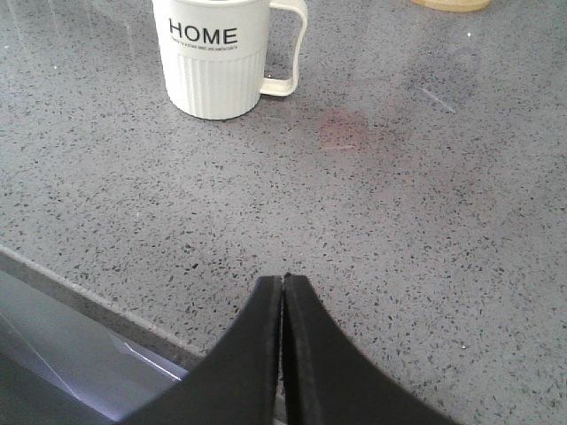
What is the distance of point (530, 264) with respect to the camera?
0.28 metres

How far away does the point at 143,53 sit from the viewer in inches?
14.86

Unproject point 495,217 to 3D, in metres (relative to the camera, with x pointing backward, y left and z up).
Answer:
(-0.297, -0.145, -0.010)

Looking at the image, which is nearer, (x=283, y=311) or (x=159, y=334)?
(x=283, y=311)

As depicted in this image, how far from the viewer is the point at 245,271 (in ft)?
0.82

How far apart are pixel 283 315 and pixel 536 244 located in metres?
0.26

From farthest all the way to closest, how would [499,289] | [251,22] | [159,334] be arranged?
[251,22]
[499,289]
[159,334]

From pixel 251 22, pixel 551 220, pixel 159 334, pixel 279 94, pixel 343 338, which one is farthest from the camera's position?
pixel 279 94

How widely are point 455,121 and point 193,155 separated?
0.705 feet

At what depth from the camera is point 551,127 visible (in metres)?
0.37

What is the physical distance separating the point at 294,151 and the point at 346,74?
114mm

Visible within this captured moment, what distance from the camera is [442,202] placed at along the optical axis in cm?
30.1

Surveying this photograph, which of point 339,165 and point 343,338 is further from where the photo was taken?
point 339,165

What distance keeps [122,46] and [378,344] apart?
31.5 cm

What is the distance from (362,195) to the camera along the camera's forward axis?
29.8 cm

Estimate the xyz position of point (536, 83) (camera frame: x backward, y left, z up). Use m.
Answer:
(-0.411, -0.239, 0.111)

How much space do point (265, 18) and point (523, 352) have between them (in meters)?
0.25

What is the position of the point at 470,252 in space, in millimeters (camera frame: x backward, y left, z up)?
(-275, -119, -32)

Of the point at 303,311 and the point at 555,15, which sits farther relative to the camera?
the point at 555,15

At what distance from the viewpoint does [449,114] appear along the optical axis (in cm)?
36.7

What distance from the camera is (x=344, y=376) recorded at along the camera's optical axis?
0.219 feet

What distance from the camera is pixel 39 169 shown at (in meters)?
0.28

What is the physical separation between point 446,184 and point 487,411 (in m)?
0.15
